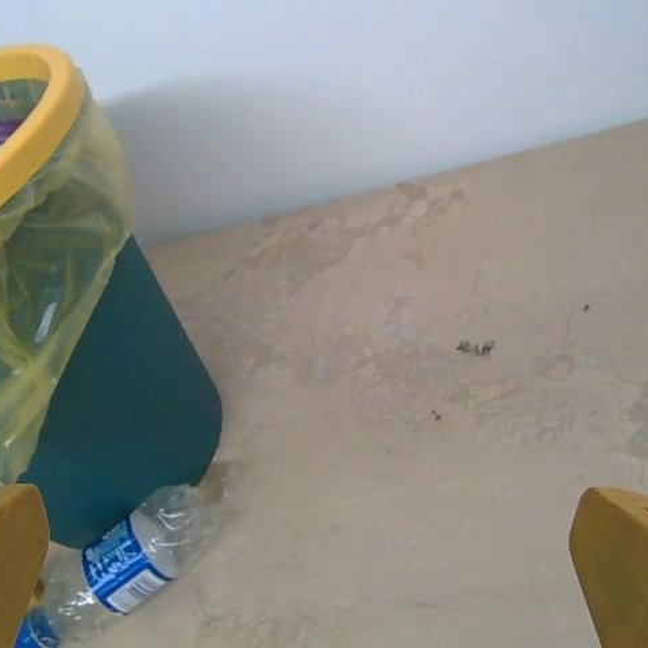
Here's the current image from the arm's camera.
To remove the part of the bin @ (128, 425) from the shot by discarding one half, right or left, which half goes?
Answer: left
In the picture, is moving to the bin @ (128, 425) from the centre a move towards or away from the right edge?
Answer: away from
